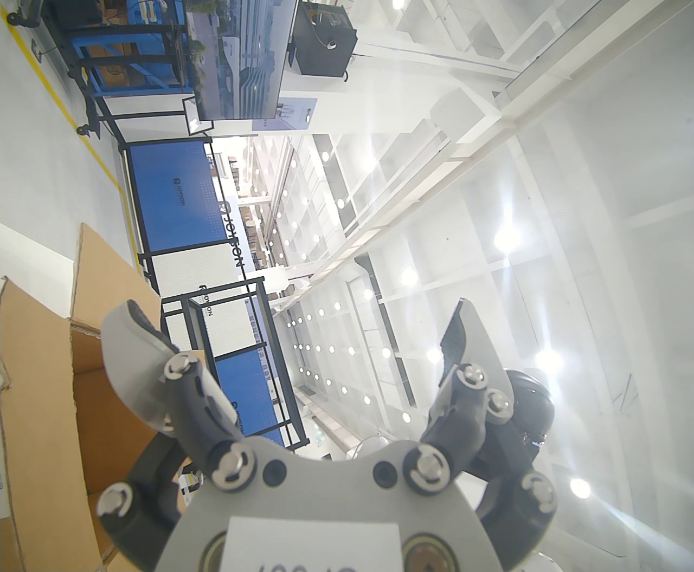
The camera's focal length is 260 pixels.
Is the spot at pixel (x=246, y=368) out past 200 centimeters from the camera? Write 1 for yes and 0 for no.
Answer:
1
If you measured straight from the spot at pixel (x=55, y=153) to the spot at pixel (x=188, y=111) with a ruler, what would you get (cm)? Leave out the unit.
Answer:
141
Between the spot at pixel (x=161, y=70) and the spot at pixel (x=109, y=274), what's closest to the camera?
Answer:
spot at pixel (x=109, y=274)
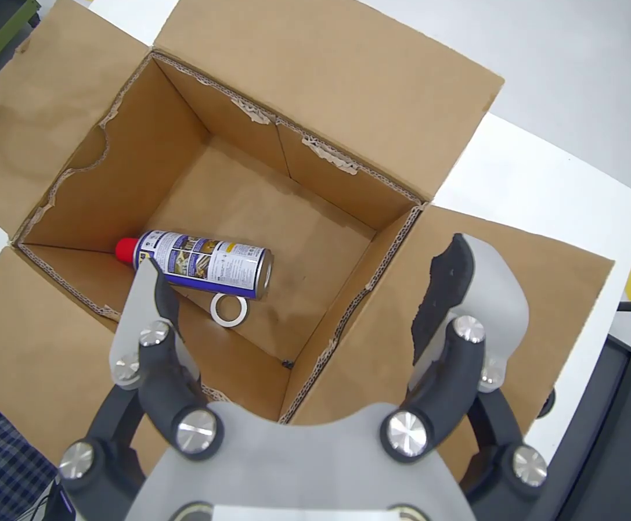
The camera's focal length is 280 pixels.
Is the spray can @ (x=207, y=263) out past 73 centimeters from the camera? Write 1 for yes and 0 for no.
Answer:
0
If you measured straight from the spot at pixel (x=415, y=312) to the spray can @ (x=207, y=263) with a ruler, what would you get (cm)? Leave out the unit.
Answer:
23
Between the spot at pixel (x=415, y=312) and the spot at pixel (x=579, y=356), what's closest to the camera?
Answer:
spot at pixel (x=415, y=312)
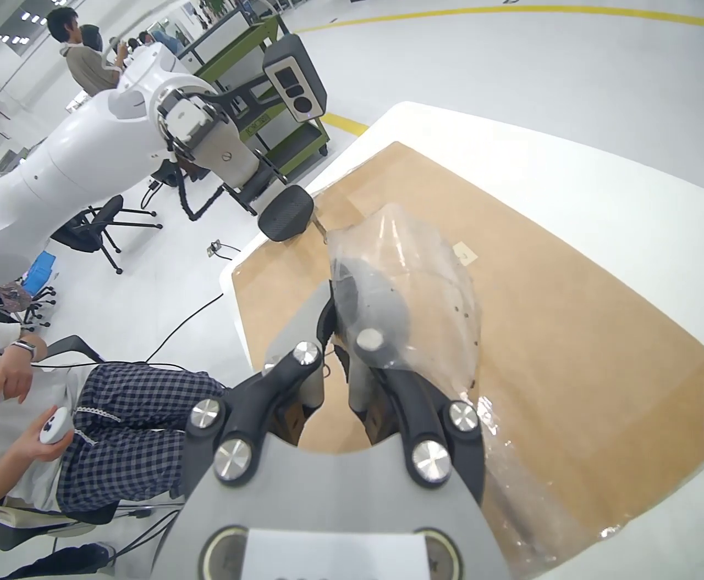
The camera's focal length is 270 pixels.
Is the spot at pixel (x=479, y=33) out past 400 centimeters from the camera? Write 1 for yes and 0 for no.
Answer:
0
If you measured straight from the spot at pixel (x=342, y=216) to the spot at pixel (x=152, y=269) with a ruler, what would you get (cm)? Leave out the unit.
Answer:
245
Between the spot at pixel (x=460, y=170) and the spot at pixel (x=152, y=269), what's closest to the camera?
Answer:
spot at pixel (x=460, y=170)
